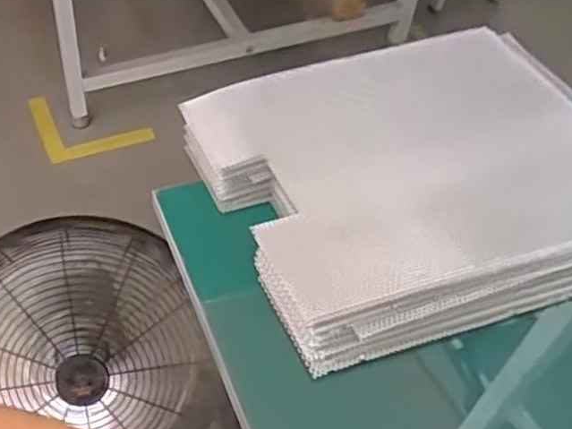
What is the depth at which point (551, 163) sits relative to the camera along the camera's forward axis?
644 mm

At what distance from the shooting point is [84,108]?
1701mm

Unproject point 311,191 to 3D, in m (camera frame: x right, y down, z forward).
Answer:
(0.017, -0.019, 0.610)

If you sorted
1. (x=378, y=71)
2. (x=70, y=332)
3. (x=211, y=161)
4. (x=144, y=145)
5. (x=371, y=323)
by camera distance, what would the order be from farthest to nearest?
1. (x=144, y=145)
2. (x=70, y=332)
3. (x=378, y=71)
4. (x=211, y=161)
5. (x=371, y=323)

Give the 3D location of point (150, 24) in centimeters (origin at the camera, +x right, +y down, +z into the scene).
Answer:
(-36.2, -49.6, 182.2)

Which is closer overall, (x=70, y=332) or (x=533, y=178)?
(x=533, y=178)

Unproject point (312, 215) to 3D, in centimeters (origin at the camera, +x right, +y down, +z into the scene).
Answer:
(1.9, 0.2, 59.8)

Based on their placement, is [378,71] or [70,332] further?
[70,332]

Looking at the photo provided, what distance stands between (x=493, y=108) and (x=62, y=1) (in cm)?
116.5

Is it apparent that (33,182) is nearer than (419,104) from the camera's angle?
No

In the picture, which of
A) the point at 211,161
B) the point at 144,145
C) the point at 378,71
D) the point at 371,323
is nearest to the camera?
the point at 371,323

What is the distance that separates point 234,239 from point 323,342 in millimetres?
159

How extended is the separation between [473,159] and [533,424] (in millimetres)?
463

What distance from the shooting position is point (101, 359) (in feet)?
3.120

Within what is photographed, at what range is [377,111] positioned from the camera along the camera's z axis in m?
0.642

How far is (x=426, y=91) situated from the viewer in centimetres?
65.5

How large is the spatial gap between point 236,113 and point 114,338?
0.459 meters

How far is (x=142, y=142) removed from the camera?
68.20 inches

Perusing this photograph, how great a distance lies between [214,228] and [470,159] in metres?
0.221

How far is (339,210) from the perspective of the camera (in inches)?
23.64

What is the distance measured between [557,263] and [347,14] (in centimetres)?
135.7

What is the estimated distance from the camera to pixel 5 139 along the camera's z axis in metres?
1.756

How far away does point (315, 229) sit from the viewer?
59.5 centimetres
